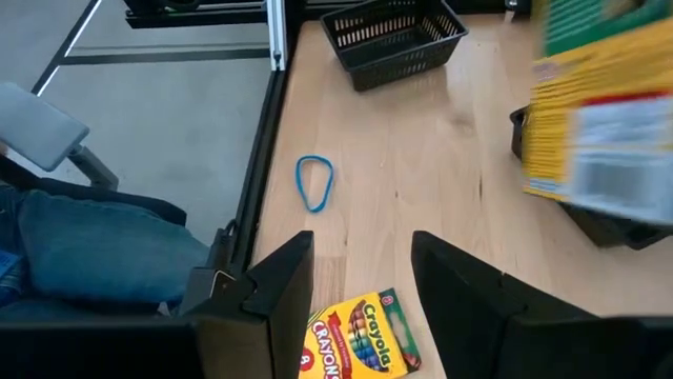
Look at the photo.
The up/down move of the end effector in its own frame that lines it up with the yellow-green crayon box @ (359, 342) is 17.1 cm down.
Relative to the camera, the yellow-green crayon box @ (359, 342) sits at a depth of 29.2 cm.
